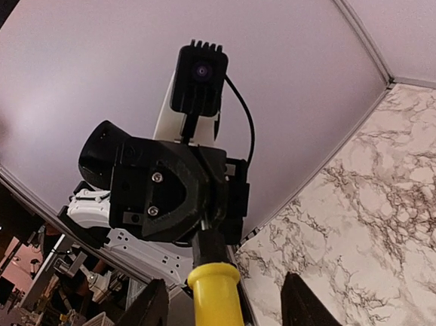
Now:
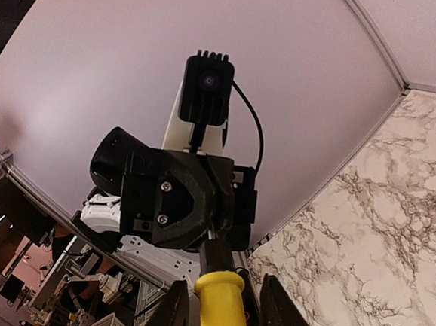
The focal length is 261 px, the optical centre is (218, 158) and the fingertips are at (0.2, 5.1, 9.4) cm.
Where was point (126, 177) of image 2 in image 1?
[116, 168]
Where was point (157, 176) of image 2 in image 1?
[148, 167]
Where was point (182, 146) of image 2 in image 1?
[174, 137]
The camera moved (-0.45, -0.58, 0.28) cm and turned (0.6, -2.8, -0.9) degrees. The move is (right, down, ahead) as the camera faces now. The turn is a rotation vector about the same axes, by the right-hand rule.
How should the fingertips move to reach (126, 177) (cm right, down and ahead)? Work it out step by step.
Match in image 1: (116, 168)
Lens distortion: small
Corrected for the turn = (116, 168) rotated by (-0.6, 2.8, 0.9) degrees = (130, 169)
Parallax in y = 169 − 177 = -8 px, too small to triangulate
Depth ≈ 18.2 cm
Right of the camera ≈ -6.7 cm
Down from the camera ≈ 1.4 cm
Offset = (right, down, depth) − fingertips = (-6.7, 1.4, 18.2) − (0.2, 5.1, 9.4) = (-6.9, -3.7, 8.8) cm
Is that point where the fingertips would close? no
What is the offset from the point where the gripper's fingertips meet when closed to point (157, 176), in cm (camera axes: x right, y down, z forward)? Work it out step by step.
Match in image 1: (148, 167)
Lens distortion: small
Corrected for the turn = (148, 167) rotated by (-0.6, 2.8, 0.9) degrees = (161, 169)
Parallax in y = 169 − 176 = -7 px, too small to triangulate
Depth ≈ 17.9 cm
Right of the camera = (x − centre x) × depth / focal length = (157 − 218) × 17.9 / 261 = -4.2 cm
Down from the camera = (y − centre y) × depth / focal length = (176 − 158) × 17.9 / 261 = 1.2 cm
Offset = (right, down, depth) − fingertips = (-4.2, 1.2, 17.9) − (0.2, 5.1, 9.4) = (-4.4, -3.9, 8.5) cm
Is that point where the fingertips would close? no
